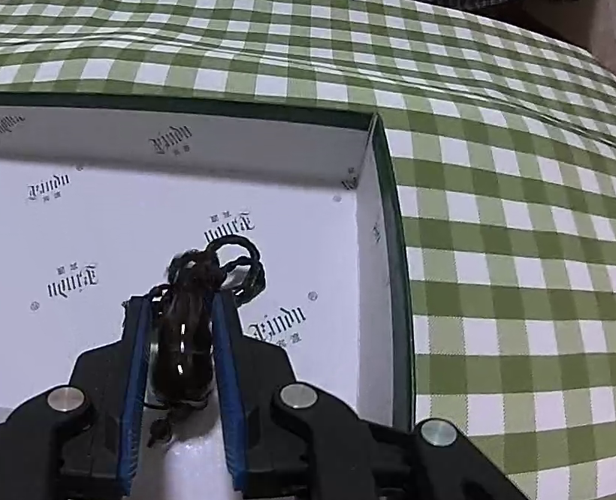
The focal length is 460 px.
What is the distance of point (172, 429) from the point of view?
0.410ft

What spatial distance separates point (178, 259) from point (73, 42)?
0.537 ft

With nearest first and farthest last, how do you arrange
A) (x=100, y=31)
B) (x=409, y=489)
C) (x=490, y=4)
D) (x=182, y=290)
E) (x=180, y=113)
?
(x=409, y=489), (x=182, y=290), (x=180, y=113), (x=100, y=31), (x=490, y=4)

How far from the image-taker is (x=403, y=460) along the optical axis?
0.244ft

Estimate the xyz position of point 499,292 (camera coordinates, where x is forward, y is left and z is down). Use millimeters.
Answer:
(171, -77, 18)

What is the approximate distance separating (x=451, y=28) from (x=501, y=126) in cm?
15.2

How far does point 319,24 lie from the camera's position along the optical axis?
30.1cm

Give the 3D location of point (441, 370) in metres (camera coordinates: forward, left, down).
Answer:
(0.150, -0.047, 0.041)

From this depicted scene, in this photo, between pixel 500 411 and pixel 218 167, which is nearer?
pixel 500 411

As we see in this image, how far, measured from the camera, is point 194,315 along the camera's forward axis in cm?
12.9

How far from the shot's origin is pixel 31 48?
20.9 centimetres

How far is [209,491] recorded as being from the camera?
0.383ft

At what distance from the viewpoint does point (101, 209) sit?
0.164 metres

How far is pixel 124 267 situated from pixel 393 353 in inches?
3.74

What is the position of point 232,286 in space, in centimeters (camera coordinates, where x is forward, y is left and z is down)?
(15.3, 2.5, 1.2)

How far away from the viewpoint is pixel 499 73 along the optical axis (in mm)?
301

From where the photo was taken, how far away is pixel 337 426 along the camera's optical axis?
7.5 cm

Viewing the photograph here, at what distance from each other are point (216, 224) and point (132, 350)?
0.276 feet

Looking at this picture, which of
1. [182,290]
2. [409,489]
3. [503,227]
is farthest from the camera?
[503,227]

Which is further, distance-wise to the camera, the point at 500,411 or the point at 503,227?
the point at 503,227

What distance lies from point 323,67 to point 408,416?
191mm

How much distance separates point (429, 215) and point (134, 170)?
0.123 meters

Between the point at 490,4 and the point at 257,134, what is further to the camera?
the point at 490,4
